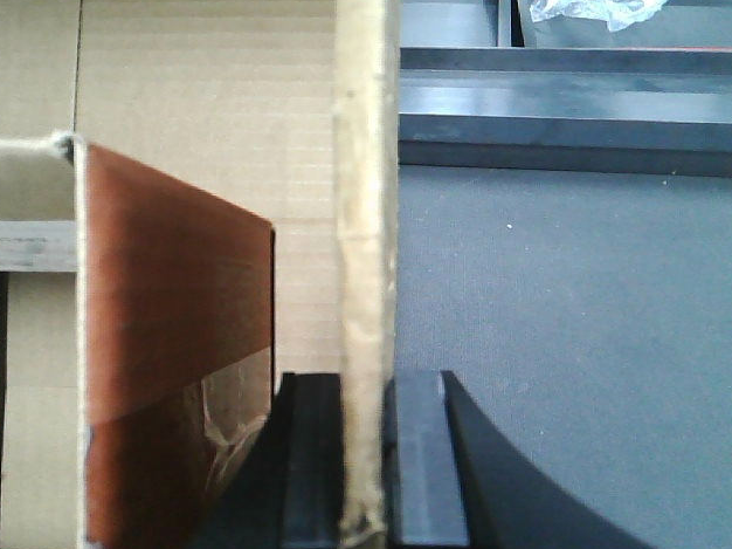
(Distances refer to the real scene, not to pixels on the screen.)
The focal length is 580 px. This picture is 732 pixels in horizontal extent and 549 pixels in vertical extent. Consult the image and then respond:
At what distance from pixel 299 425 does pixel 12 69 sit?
0.920ft

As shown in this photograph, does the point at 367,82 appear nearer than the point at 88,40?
Yes

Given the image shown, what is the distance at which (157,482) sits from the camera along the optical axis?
0.126m

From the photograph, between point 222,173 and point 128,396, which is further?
point 222,173

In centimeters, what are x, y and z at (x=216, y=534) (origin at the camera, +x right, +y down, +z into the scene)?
(-1.8, 3.1, 7.1)

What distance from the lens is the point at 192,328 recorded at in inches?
5.72

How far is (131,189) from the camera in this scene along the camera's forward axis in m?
0.115

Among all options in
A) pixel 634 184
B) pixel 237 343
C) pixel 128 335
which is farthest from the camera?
pixel 634 184

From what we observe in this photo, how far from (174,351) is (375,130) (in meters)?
0.080

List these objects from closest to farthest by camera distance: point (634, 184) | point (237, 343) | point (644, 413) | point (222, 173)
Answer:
1. point (237, 343)
2. point (222, 173)
3. point (644, 413)
4. point (634, 184)

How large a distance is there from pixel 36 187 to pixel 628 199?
2.035 feet

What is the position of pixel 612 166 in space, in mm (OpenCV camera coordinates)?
(277, -122, 647)

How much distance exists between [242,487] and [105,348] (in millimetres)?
42

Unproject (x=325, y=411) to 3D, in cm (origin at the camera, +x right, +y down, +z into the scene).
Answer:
(-0.7, 2.3, 9.7)

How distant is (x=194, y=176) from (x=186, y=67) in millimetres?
54

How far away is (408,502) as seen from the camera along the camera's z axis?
0.256ft

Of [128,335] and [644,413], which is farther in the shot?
[644,413]

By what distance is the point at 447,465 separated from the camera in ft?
0.275

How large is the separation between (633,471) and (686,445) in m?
0.050

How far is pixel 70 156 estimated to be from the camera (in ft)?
0.351

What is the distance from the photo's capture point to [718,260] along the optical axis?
1.916 feet

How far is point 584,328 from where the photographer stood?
0.563m

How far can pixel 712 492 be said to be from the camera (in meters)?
0.482
